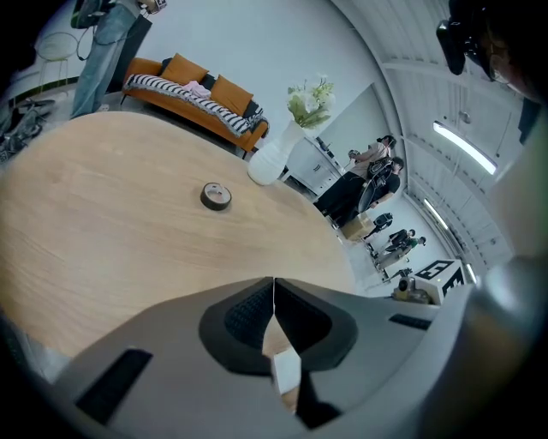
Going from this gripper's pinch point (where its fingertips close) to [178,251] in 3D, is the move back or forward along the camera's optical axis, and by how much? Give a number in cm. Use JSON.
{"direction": "forward", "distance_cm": 2.9}

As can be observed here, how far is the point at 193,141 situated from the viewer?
0.985 ft

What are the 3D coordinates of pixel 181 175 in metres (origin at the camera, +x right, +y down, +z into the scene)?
(-0.175, -0.079, 0.210)

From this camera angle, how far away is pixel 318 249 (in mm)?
383

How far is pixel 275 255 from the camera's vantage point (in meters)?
0.249

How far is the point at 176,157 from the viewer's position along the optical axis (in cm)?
22.7

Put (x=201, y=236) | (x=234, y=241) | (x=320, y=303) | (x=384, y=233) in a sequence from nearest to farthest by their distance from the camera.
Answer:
(x=320, y=303) → (x=201, y=236) → (x=234, y=241) → (x=384, y=233)

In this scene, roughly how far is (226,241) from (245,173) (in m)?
0.247

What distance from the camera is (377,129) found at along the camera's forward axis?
2.125 m

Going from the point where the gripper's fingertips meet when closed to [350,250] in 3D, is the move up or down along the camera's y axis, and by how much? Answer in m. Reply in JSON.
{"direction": "down", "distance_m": 0.616}

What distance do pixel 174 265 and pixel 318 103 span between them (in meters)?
0.403

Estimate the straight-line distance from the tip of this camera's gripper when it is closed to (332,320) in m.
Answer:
0.064

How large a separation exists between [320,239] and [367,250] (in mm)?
4815

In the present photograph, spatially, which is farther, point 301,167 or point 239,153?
point 301,167

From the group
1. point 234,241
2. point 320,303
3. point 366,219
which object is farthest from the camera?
point 366,219

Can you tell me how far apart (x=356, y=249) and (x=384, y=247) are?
2.471 m

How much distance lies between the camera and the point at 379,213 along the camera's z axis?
4317 mm

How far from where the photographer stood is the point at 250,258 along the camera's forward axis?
0.681 feet

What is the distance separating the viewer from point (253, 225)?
0.861 feet

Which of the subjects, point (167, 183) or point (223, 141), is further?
point (223, 141)

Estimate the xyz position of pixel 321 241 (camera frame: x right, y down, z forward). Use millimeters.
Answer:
(170, 87, 438)

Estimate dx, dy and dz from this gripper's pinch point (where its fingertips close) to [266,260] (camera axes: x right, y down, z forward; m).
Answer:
(-0.020, 0.025, 0.117)

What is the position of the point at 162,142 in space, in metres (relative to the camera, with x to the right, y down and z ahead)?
(-0.253, -0.169, 0.217)

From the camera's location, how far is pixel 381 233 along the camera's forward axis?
14.221ft

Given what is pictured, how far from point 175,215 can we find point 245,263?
12.7cm

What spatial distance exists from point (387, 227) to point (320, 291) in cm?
613.0

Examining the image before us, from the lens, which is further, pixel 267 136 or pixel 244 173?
pixel 267 136
